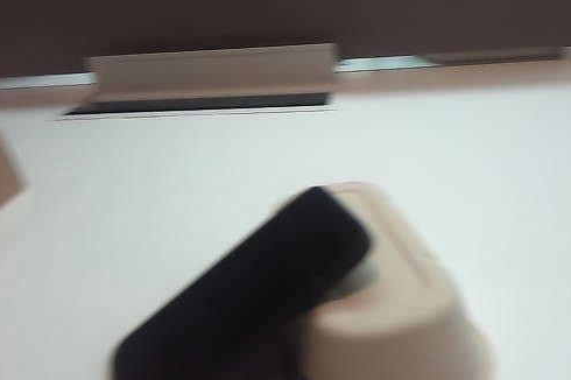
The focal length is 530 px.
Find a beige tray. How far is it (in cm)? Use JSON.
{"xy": [397, 336], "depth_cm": 26.4}
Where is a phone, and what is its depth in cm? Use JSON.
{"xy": [234, 317], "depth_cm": 27.7}
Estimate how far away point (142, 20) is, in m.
0.78
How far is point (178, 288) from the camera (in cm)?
37.9
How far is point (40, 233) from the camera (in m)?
0.46
